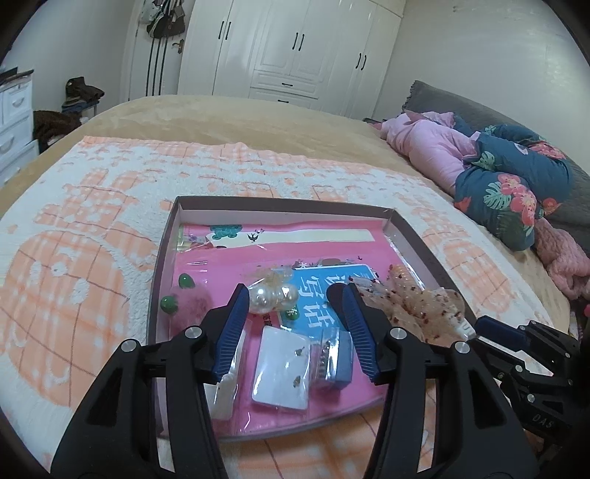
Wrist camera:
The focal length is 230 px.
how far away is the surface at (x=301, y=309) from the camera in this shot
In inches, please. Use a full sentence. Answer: From the lens, the surface at (x=301, y=309) is about 7.7 inches away.
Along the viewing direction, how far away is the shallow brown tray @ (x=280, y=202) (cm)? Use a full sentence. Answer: The z-distance from the camera to the shallow brown tray @ (x=280, y=202) is 26.8 centimeters.
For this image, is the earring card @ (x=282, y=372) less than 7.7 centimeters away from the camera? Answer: Nope.
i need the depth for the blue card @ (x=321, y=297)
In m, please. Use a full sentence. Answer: Looking through the camera, the blue card @ (x=321, y=297) is about 0.211 meters away.
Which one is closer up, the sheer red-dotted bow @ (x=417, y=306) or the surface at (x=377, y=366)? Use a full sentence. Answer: Of the surface at (x=377, y=366) and the sheer red-dotted bow @ (x=417, y=306), the one nearer the lens is the surface at (x=377, y=366).
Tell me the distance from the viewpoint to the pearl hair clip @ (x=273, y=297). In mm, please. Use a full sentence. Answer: Relative to the camera, the pearl hair clip @ (x=273, y=297) sits at a depth of 172 millimeters.
